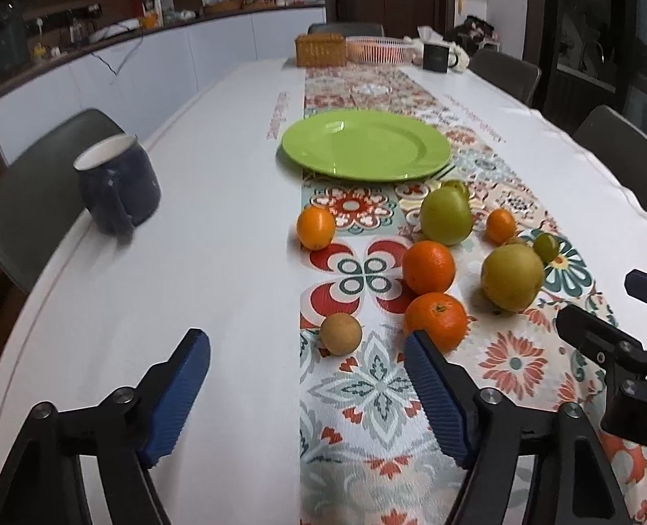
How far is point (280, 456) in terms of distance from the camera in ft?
0.49

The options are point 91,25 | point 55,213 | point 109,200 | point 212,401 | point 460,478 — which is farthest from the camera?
point 91,25

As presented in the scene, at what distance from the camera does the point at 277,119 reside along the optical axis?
19.45 inches

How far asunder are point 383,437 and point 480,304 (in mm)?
126

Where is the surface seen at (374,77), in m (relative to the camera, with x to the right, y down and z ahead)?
(0.143, -0.494, 0.726)

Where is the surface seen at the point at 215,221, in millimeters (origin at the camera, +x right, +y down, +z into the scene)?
(-108, -40, 297)

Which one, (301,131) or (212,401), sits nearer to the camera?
(212,401)

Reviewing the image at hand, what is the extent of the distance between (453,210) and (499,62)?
931 millimetres

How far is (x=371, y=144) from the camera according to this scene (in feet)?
1.30

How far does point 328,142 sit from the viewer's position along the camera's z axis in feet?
1.31

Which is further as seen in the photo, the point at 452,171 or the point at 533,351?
the point at 452,171

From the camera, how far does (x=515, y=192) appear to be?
327 mm

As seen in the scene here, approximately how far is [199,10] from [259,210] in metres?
2.20

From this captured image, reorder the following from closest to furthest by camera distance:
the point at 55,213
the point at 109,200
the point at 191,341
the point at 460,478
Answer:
the point at 191,341 < the point at 460,478 < the point at 109,200 < the point at 55,213

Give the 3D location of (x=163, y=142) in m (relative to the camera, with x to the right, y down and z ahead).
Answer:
(-0.278, -0.209, 0.466)

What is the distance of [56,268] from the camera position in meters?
0.25

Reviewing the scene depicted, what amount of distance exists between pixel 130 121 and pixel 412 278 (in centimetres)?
136.2

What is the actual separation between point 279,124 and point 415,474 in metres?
0.50

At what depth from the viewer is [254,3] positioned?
4.759 feet

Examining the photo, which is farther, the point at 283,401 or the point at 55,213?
the point at 55,213

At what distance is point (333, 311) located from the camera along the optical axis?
0.22 m

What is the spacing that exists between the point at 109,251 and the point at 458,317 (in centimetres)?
32.3

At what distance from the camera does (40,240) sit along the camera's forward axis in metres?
0.28
